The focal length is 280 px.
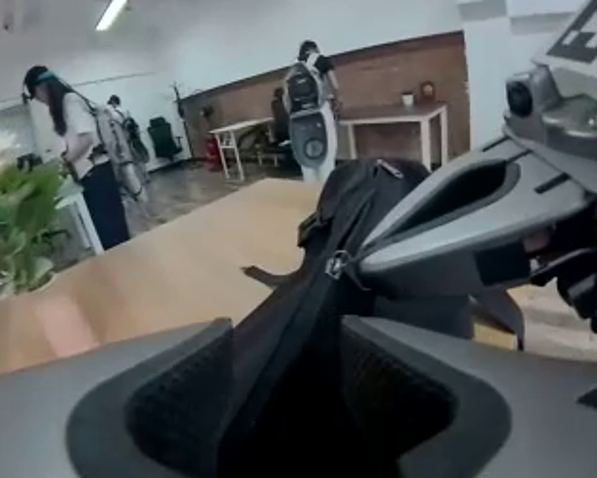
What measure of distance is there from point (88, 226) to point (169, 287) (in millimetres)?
1674

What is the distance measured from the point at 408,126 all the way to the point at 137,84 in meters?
4.786

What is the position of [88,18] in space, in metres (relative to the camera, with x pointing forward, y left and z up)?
(3.423, 3.837, 3.819)

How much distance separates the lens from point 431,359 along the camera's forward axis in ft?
0.247

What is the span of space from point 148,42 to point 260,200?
18.134 ft

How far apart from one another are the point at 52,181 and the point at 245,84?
4154 millimetres

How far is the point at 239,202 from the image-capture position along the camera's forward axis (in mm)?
804

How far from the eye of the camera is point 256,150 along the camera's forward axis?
3.956m

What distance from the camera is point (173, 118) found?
15.977ft

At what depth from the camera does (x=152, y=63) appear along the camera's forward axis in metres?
4.326

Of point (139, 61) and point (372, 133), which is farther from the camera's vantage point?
point (139, 61)

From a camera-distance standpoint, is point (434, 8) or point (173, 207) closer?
point (434, 8)

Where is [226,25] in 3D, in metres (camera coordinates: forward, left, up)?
(3.353, 1.050, 3.073)

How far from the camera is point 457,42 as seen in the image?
2.113 meters

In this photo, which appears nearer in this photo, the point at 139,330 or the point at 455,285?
the point at 455,285

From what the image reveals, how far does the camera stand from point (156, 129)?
4.709 metres

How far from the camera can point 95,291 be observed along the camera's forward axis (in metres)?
0.489

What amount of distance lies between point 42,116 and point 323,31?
495.3 centimetres

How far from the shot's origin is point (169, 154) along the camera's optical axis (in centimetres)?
495.7

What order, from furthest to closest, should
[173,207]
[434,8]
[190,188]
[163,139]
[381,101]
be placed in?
[163,139] → [190,188] → [173,207] → [381,101] → [434,8]

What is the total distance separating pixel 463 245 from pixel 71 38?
6.331 meters

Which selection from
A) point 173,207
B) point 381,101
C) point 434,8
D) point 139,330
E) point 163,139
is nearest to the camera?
point 139,330

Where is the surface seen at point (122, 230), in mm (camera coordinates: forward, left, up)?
(1846, 1249, 25)
